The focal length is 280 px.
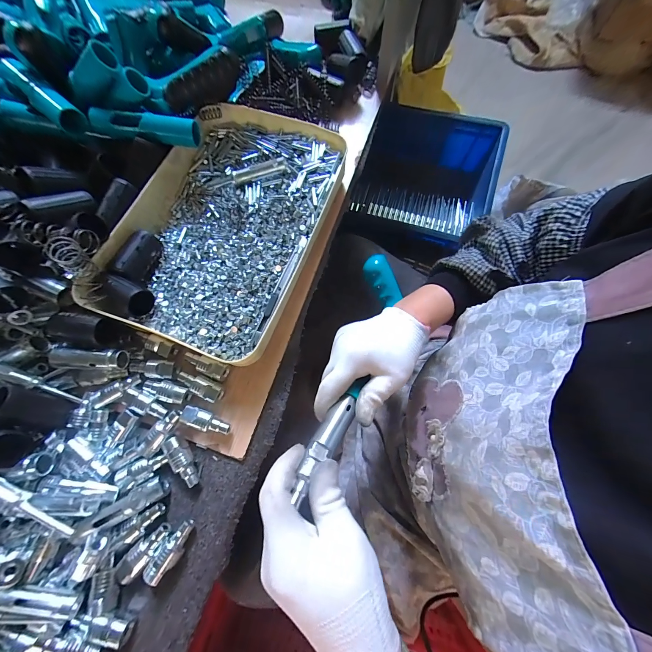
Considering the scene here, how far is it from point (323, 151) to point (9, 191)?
14.05 inches

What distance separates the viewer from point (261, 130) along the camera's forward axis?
399mm

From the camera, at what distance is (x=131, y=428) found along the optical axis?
0.975ft

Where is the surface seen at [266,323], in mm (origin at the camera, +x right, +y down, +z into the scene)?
(-62, -2, 296)

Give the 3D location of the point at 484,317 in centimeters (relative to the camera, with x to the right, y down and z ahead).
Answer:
(14.3, -0.7, 25.4)

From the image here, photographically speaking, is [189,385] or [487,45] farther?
[487,45]

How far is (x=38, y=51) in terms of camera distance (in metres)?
0.318

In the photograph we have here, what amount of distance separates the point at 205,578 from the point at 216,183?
0.462 m

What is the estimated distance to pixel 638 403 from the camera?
0.151 m

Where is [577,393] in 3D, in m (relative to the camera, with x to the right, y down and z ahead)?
(0.158, 0.043, 0.177)

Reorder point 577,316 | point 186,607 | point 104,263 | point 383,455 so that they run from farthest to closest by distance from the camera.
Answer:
point 383,455
point 104,263
point 186,607
point 577,316

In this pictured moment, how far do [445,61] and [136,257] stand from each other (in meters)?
1.148

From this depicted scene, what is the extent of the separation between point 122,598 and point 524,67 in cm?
196.9

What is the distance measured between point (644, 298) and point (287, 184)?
35.2 centimetres

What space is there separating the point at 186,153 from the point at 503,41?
65.50 inches

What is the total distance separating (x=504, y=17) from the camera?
1.225 meters

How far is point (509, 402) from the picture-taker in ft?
0.662

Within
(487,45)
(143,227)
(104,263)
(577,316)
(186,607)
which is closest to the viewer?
(577,316)

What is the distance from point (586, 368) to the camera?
0.568ft

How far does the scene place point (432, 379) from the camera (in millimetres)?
307

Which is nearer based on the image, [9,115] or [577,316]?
[577,316]

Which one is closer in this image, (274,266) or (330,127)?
(274,266)

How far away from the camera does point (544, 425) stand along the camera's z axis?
0.516 ft
